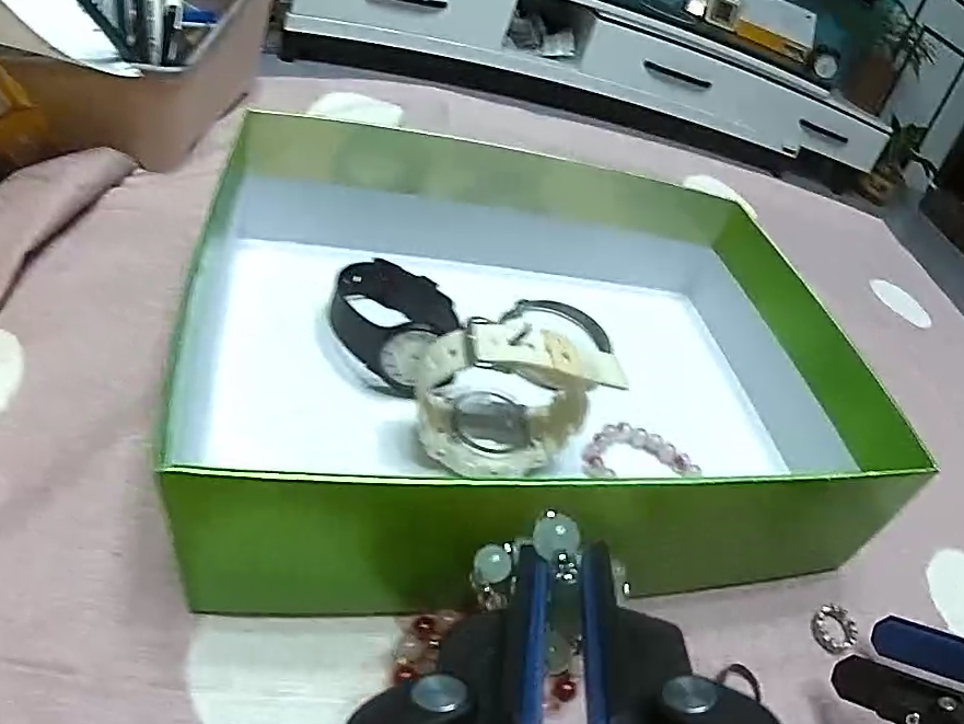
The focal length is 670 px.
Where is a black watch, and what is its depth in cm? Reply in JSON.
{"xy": [392, 352], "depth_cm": 25.9}
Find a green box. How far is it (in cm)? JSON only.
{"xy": [264, 544], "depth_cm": 16.0}
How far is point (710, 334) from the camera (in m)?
0.394
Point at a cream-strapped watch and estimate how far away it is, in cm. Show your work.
Position in the image: (477, 431)
Opposite edges: (435, 460), (560, 333)
Apparent size = √((560 - 435)² + (460 - 333)²) = 178 px
True size ≈ 6.6 cm
Depth = focal length · true size / apparent size = 670 · 6.6 / 178 = 24.8 cm
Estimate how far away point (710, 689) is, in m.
0.079
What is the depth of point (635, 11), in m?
1.696
